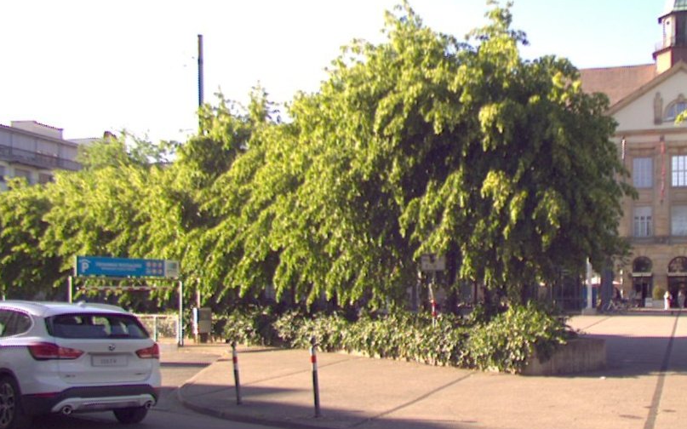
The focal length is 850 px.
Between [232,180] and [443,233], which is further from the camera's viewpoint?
[232,180]

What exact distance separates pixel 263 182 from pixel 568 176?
33.9 ft

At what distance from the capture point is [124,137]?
66.7 m

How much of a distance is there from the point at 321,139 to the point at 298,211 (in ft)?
7.94

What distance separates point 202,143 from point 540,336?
18.0 m

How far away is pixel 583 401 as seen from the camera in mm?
13646

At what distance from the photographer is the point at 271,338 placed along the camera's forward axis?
2645 cm

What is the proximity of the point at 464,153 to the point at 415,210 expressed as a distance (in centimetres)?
253

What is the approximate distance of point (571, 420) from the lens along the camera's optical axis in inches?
459

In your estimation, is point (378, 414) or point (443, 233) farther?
point (443, 233)

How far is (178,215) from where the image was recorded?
2973 centimetres

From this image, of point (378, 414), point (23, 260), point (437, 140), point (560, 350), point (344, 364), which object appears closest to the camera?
point (378, 414)

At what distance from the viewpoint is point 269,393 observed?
648 inches

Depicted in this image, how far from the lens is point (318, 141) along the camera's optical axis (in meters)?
23.3

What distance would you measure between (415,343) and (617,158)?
6.09 metres

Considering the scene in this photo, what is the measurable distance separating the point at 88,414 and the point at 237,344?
1979 cm

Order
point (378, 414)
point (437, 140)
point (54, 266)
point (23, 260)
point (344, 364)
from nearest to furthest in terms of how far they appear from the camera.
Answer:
1. point (378, 414)
2. point (437, 140)
3. point (344, 364)
4. point (23, 260)
5. point (54, 266)

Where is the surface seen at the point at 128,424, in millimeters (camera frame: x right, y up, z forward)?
(-2420, -2317, 9735)

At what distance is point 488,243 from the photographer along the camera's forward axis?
54.3 feet

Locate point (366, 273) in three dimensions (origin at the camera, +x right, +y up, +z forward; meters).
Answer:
(0.57, -1.38, 20.36)

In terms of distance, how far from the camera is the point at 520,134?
56.2ft

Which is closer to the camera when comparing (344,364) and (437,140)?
(437,140)

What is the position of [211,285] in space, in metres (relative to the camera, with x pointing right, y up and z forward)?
(-4.43, -2.38, 29.44)
